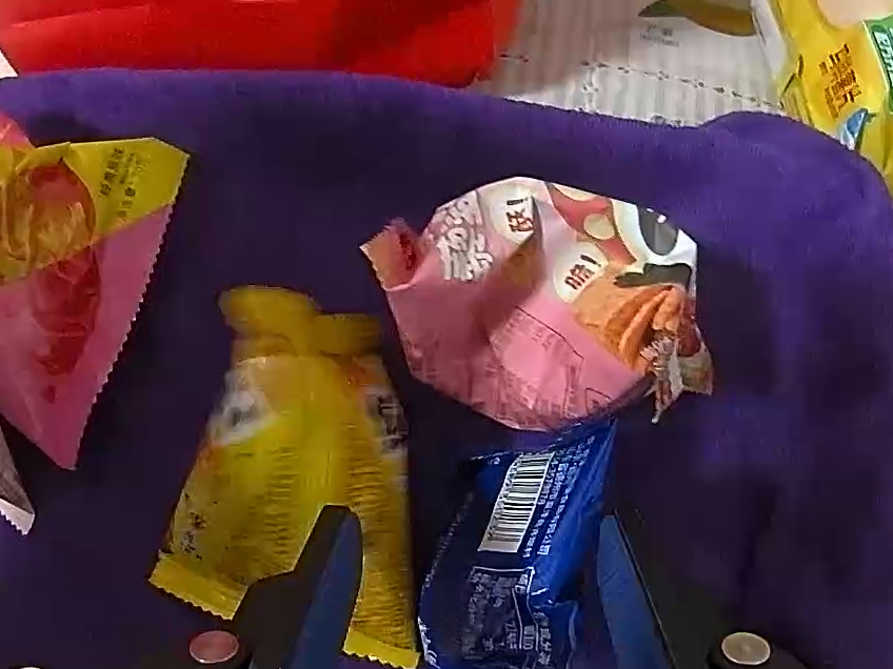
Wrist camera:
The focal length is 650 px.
(1) Passing an item from the spot of the yellow packet @ (x=305, y=429) to the spot of the pink packet @ (x=546, y=305), which image direction does it move: right or left?
Solution: right
(2) Which side of the yellow packet @ (x=305, y=429), left or right in the camera view, faces away from the pink packet @ (x=546, y=305)?
Solution: left
